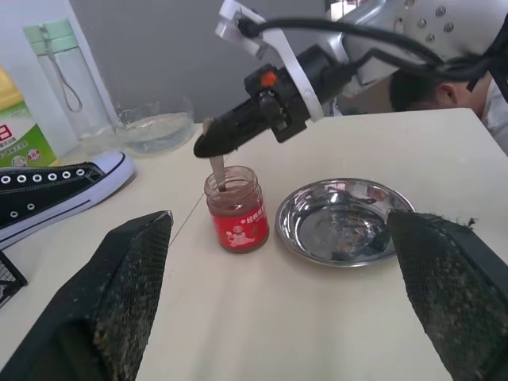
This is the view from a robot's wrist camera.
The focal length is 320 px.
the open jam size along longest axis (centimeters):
9.1
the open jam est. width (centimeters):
5.3
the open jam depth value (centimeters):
30.3
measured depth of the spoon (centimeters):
31.5
